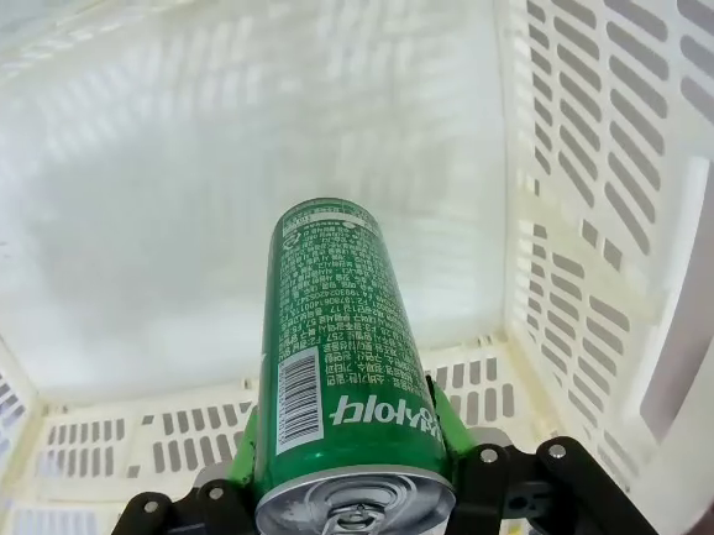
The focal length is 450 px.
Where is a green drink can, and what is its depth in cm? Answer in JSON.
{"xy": [345, 371], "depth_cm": 11.6}
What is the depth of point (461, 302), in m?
0.273
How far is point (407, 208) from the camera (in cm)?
23.7
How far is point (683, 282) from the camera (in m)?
0.104
